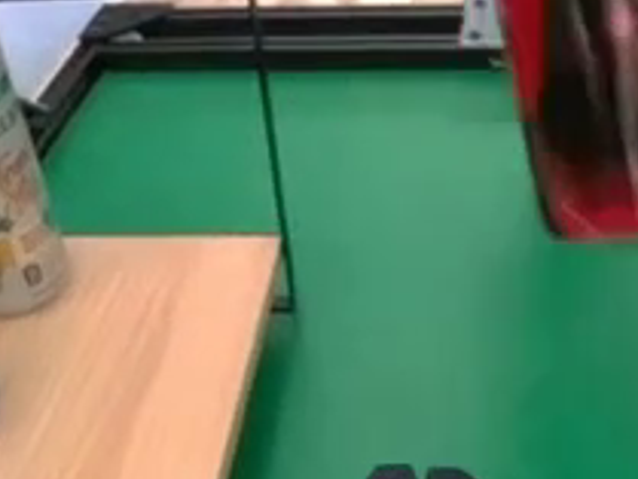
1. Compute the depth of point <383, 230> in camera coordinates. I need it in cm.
59.9 centimetres
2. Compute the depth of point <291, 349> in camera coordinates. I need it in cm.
52.1 centimetres
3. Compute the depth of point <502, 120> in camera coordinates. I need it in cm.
69.1 centimetres
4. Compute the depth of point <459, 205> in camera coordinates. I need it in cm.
61.1 centimetres
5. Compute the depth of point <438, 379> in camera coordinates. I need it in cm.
49.0 centimetres
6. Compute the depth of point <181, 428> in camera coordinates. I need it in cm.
41.8 centimetres
